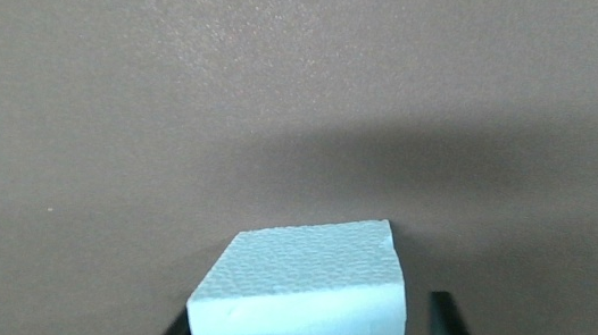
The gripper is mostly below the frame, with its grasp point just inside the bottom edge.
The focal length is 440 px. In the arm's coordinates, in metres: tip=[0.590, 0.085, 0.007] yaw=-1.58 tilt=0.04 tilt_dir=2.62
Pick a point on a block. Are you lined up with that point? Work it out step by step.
Block: pixel (298, 328)
Going straight down, the gripper lands at: (324, 328)
Offset right in the image ≈ -0.002 m
Offset up in the image ≈ 0.026 m
Image right, in the arm's axes = (cos(yaw), sin(yaw)) = (cos(-1.58), sin(-1.58)) = (-0.009, -1.000)
Image up, in the arm's axes = (-sin(yaw), cos(yaw)) = (1.000, -0.009)
Move = offset right × image right + offset up × image up = -0.002 × (-0.009, -1.000) + 0.026 × (1.000, -0.009) = (0.026, 0.002) m
New position = tip + move = (0.590, 0.085) + (0.026, 0.002) = (0.616, 0.087) m
Distance to move = √(0.026² + 0.002²) = 0.026 m
Lined up (within 0.02 m)? 0.026 ≥ 0.02, so no
